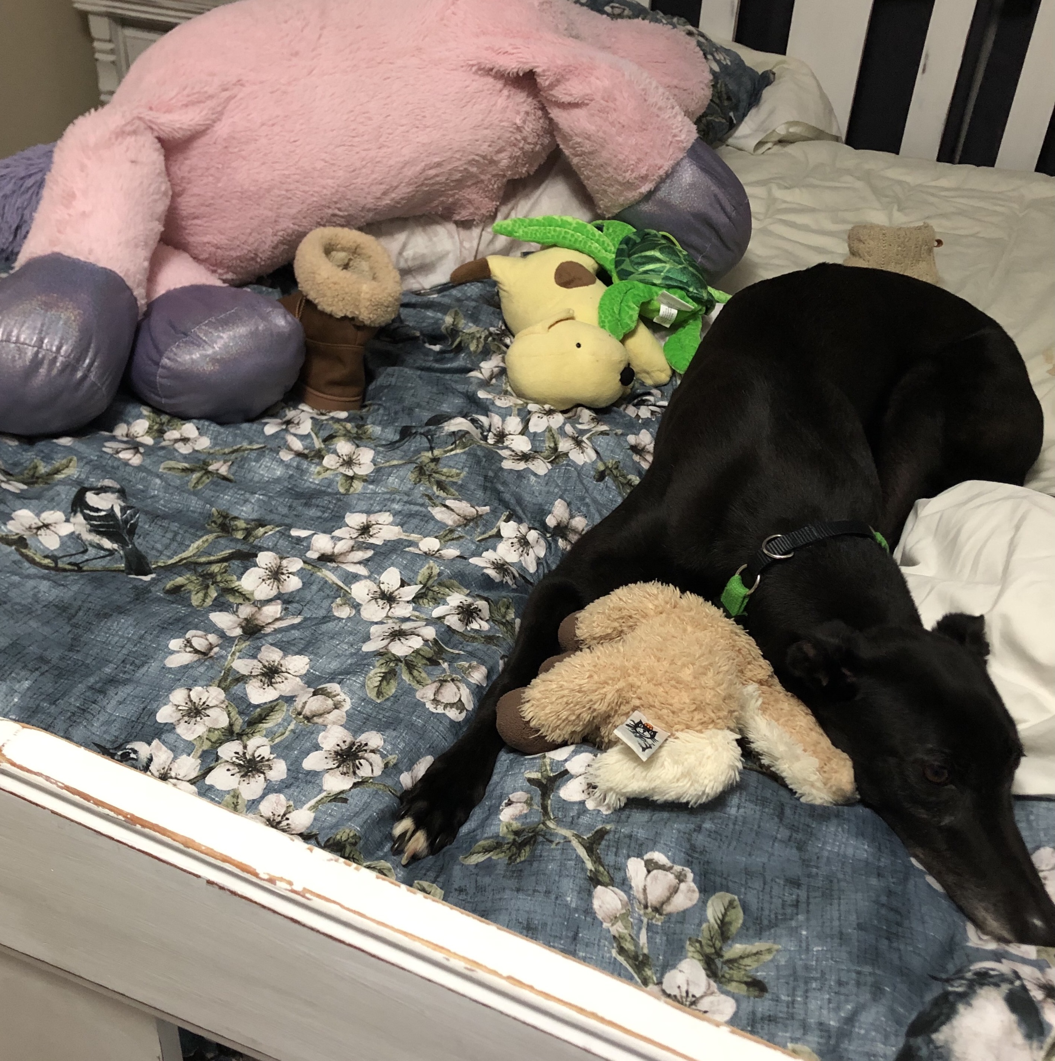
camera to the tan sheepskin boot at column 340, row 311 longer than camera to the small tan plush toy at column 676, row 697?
Yes.
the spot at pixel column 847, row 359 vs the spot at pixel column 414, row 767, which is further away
The spot at pixel column 847, row 359.
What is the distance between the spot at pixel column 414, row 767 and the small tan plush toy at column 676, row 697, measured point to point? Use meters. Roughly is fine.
0.2 meters.
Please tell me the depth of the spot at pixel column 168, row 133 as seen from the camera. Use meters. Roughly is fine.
1.5 meters.
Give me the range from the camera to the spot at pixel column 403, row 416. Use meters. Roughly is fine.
1.5 meters.
